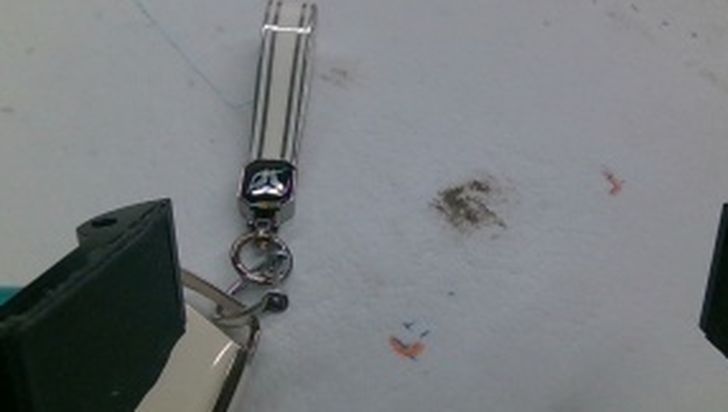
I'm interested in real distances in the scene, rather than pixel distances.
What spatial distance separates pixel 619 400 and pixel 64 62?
8.38 inches

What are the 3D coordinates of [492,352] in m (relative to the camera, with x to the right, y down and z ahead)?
(0.035, 0.040, 0.149)

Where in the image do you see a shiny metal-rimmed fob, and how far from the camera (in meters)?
(210,395), 0.124 meters

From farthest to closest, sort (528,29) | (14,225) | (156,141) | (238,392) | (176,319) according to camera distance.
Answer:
(528,29) > (156,141) > (14,225) > (238,392) > (176,319)

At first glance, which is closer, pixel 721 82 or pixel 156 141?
pixel 156 141

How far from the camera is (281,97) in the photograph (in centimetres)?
18.2

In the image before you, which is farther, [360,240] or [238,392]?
[360,240]

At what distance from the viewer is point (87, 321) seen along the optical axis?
69mm

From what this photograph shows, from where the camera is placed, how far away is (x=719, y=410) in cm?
14.4

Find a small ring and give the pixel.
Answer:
[258, 258]

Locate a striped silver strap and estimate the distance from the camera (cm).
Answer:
(281, 90), 18.3 cm

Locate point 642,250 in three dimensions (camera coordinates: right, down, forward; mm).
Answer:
(90, 14, 175)

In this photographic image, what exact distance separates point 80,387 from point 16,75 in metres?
0.171

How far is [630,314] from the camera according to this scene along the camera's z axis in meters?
0.160

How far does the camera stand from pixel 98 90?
7.71 inches

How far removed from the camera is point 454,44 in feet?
0.762

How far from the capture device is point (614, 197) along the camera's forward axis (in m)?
0.188

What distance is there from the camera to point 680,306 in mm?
163

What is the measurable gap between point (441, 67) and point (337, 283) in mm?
108

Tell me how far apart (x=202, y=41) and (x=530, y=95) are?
0.429 ft
